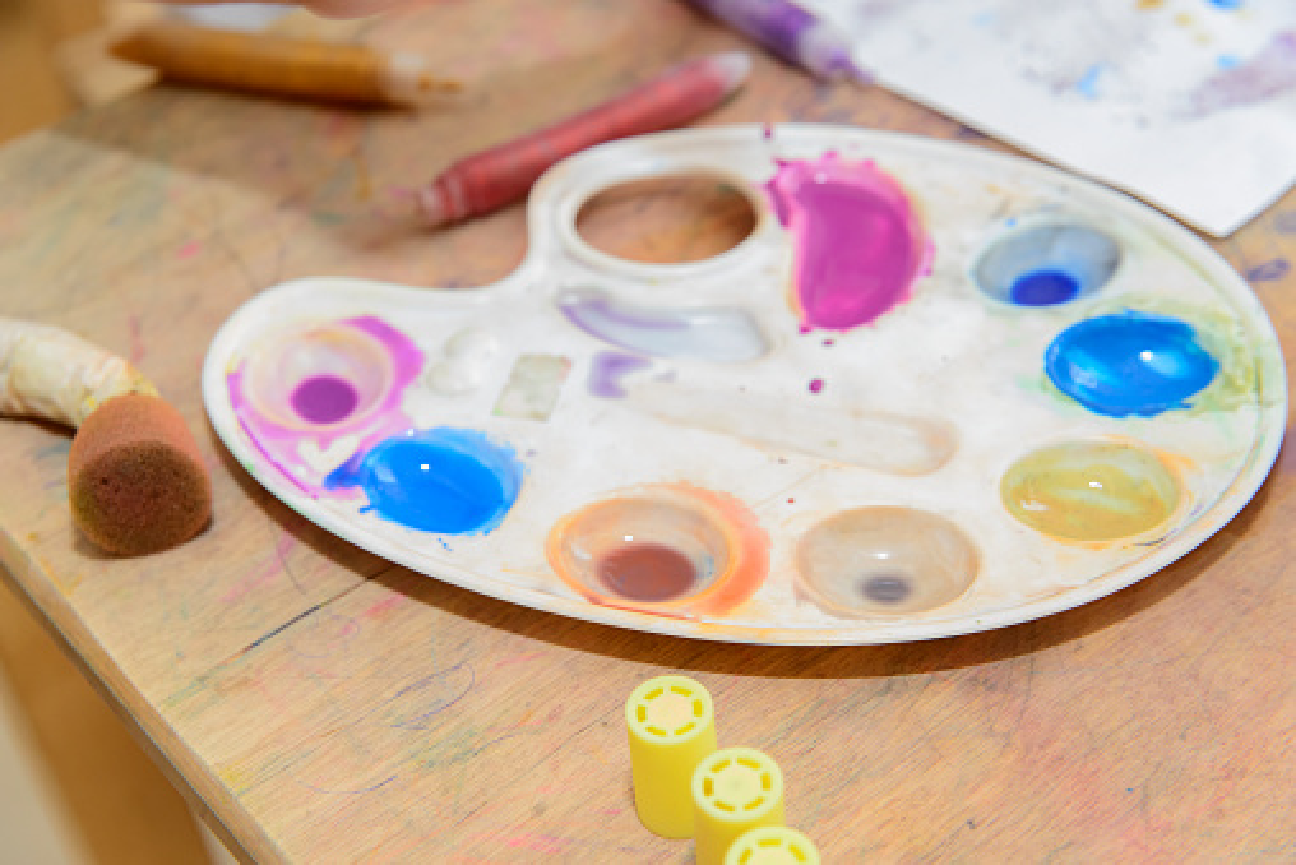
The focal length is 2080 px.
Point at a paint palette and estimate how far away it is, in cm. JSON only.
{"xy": [779, 401], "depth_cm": 44.5}
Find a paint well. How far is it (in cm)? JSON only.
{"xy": [662, 552], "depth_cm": 42.0}
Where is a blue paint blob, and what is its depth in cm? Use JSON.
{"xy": [434, 480], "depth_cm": 43.1}
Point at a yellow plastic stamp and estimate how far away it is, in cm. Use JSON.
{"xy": [667, 748], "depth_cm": 36.0}
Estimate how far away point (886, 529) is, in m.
0.42
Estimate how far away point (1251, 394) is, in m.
0.43
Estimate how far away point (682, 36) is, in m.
0.57
